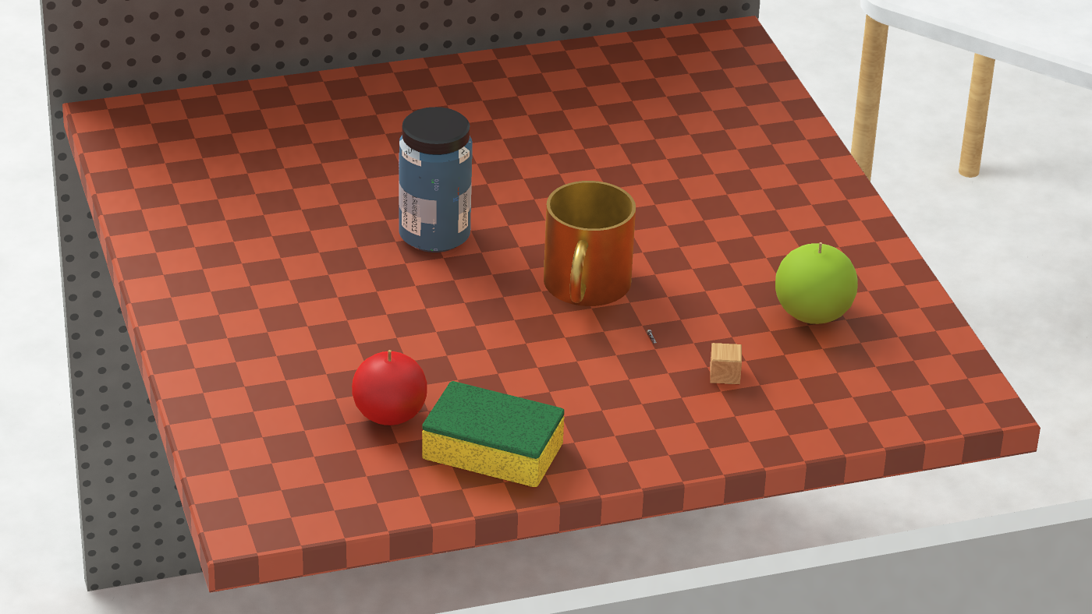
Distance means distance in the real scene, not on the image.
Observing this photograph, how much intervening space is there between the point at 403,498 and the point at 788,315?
0.43 metres

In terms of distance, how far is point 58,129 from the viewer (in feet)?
9.60

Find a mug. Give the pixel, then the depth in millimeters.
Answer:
[589,243], 2607 millimeters

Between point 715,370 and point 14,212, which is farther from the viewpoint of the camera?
point 14,212

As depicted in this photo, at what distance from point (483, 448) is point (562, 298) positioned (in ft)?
0.85

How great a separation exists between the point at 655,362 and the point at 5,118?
1.72 m

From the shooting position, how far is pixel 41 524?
337.0cm

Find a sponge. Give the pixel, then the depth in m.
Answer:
[493,433], 2.435 m

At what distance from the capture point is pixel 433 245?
2.69 m

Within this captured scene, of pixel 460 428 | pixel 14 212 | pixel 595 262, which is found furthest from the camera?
pixel 14 212

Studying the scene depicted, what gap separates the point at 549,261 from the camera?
8.677 feet

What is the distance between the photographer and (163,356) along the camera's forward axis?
2.57 m

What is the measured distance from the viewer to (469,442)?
2435mm

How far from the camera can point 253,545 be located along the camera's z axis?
2369 millimetres

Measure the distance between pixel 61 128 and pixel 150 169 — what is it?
17.0 centimetres

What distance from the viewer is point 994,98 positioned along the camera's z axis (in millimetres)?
4182

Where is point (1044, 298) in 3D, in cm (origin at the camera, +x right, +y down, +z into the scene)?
(63.6, -1.0, 379.3)

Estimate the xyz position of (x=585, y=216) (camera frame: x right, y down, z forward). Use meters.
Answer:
(0.036, -0.082, 2.682)

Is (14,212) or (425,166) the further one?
(14,212)
